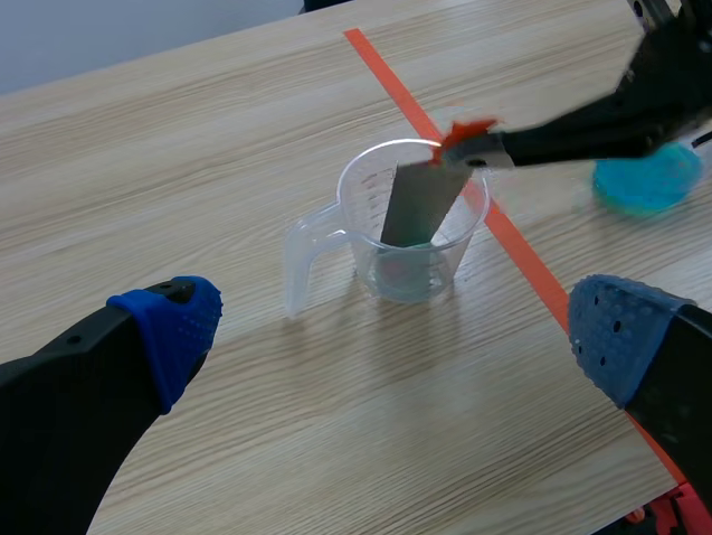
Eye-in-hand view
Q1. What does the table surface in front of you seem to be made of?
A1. It seems to be made of light wood or a wood-look laminate.

Q2. Need to know the nearer one: pixel (67, 472) or the spot @ (420, 203).
A2. pixel (67, 472)

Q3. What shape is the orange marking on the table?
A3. It is a long, straight, narrow strip.

Q4. What distance is there between the spot @ (420, 203) and pixel (177, 186)? Round it.
A4. 25 cm

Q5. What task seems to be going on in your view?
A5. Using a flat tool inside a cup

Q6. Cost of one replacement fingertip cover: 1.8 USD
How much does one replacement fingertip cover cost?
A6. 1.8 USD

